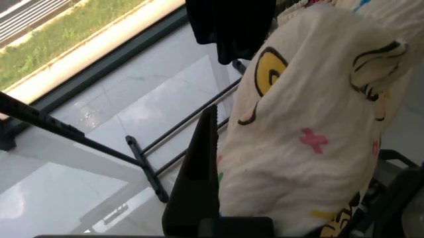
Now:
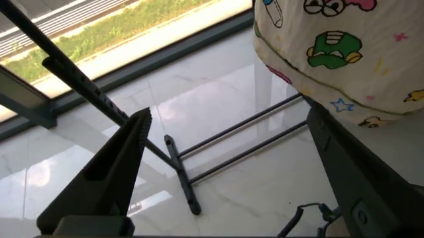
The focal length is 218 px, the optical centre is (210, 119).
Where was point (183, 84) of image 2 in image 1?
[137, 84]
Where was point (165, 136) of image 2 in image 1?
[127, 137]
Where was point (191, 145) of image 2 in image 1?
[152, 141]
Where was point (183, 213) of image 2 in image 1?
[156, 204]
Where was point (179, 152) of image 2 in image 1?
[141, 149]
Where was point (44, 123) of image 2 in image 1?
[1, 146]
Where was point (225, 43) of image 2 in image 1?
[172, 39]
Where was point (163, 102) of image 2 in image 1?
[121, 105]
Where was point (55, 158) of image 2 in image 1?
[22, 176]
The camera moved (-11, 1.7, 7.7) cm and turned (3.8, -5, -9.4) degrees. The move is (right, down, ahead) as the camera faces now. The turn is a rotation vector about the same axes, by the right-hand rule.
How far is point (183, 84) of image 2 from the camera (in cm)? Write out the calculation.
In image 1: (137, 84)
Lens distortion: small
Without the rotation = (137, 84) rotated by (-3.8, 5, 9.4) degrees = (163, 90)
Parallax in x = 163 − 183 = -20 px
Pixels from centre = 163 − 210 = -47 px
Depth = (focal length × move right − pixels from centre × move ahead) ÷ parallax = (218 × (-11) − (-47) × 7.7) ÷ (-20) = (-2398 − (-361.9)) ÷ (-20) = -2036.1 ÷ (-20) = 101.8 cm
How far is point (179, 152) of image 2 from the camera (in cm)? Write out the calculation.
In image 1: (141, 149)
Lens distortion: small
Without the rotation = (141, 149) rotated by (-3.8, 5, 9.4) degrees = (156, 153)
Parallax in x = 156 − 179 = -23 px
Pixels from centre = 156 − 210 = -54 px
Depth = (focal length × move right − pixels from centre × move ahead) ÷ parallax = (218 × (-11) − (-54) × 7.7) ÷ (-23) = (-2398 − (-415.8)) ÷ (-23) = -1982.2 ÷ (-23) = 86.2 cm
